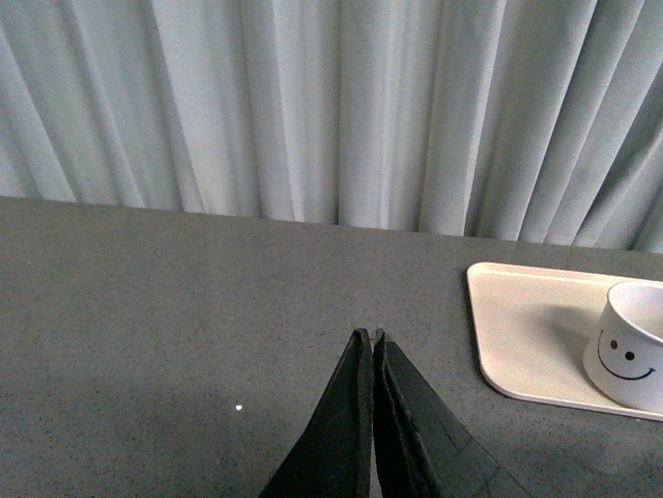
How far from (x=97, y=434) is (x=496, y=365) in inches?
14.71

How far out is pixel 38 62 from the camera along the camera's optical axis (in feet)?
1.966

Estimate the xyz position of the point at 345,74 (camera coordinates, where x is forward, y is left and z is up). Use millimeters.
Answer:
(552, -19, 242)

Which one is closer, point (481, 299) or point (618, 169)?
point (481, 299)

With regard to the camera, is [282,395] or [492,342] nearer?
[282,395]

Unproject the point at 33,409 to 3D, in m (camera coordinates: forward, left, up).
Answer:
(0.364, 0.265, -0.137)

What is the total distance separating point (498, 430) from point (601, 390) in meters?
0.119

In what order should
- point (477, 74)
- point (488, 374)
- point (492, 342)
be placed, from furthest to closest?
point (477, 74)
point (492, 342)
point (488, 374)

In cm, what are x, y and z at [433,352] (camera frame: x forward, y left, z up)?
(43.4, -10.8, -10.2)

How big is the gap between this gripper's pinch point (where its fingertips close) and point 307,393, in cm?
30.5

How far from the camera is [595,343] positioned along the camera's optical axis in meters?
0.392

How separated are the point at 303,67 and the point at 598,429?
1.753 feet

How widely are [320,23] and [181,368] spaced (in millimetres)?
456

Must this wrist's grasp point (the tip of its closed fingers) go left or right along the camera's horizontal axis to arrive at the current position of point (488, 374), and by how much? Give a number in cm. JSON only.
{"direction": "right", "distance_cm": 14.2}

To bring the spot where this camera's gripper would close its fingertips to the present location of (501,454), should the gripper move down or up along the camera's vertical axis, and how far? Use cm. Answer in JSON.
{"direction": "down", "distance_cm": 14.1}

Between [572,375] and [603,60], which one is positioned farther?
[603,60]

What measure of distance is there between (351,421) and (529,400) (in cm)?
37.2

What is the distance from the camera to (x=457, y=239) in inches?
25.74

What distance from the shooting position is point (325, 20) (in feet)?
1.752

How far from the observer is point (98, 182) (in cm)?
71.9

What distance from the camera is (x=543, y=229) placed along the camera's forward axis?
2.047ft

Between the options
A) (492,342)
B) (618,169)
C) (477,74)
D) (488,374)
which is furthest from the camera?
(618,169)

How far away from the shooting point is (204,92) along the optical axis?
595 mm

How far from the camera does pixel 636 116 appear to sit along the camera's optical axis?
0.520 metres

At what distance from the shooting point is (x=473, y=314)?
18.94 inches

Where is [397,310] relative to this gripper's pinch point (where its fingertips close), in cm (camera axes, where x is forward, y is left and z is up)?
(39.2, -7.0, -4.5)

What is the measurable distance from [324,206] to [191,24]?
324 millimetres
